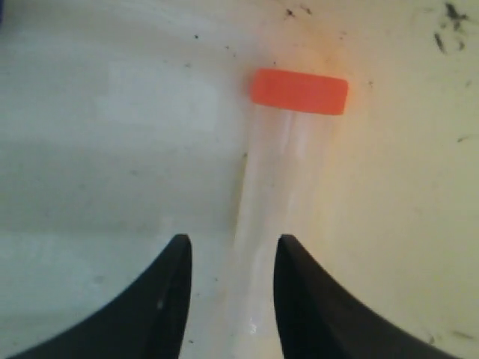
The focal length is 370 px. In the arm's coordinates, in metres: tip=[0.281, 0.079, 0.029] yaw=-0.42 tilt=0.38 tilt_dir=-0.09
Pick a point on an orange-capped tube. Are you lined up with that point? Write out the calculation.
Orange-capped tube: pixel (262, 188)
Going straight down, the gripper lands at: (207, 225)
Error right in the picture ~ 0.023 m
Error up in the picture ~ 0.014 m
Picture right, in the arm's axes = (cos(yaw), sin(yaw)) = (cos(-0.42), sin(-0.42)) = (0.913, -0.408)
Picture up, in the arm's axes = (-sin(yaw), cos(yaw)) = (0.408, 0.913)
Move = error right * picture right + error up * picture up = 0.023 * (0.913, -0.408) + 0.014 * (0.408, 0.913) = (0.027, 0.003) m
Target = tip + move = (0.281, 0.079) + (0.027, 0.003) = (0.308, 0.082) m
Distance to move = sqrt(0.027**2 + 0.003**2) = 0.027 m
Lined up (within 0.02 m)? 0.027 >= 0.02, so no
